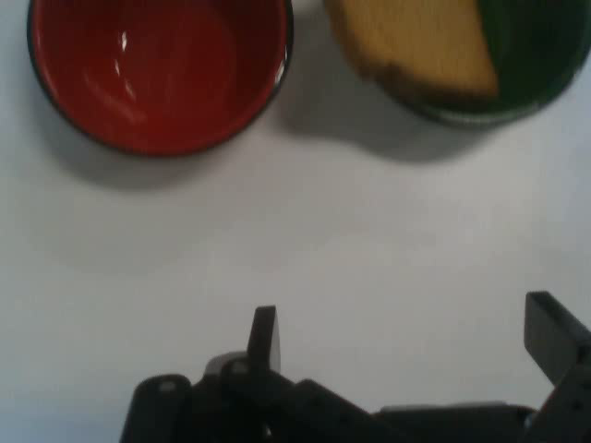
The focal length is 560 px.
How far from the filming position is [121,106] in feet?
1.092

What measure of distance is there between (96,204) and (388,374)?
0.204 m

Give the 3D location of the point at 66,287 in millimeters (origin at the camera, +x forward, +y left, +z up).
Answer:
(334, 136, -40)

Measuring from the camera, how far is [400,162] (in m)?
0.351

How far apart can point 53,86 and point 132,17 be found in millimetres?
67

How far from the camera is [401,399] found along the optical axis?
1.110 ft

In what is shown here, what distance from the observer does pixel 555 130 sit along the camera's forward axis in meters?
0.356

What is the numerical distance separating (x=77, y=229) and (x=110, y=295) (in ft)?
0.147

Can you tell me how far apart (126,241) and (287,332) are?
11.2cm

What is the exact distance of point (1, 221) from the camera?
1.095 feet

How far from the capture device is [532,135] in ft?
1.166

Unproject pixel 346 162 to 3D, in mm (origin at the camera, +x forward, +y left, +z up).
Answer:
(349, -32, 36)

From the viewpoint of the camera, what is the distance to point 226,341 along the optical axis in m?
0.336

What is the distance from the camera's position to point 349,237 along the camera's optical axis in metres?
0.345

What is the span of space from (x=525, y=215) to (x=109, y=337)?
26.4cm

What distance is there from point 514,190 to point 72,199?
10.69 inches

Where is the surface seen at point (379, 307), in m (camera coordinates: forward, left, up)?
(0.342, -0.051, -0.053)

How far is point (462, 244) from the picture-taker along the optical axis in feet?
1.140
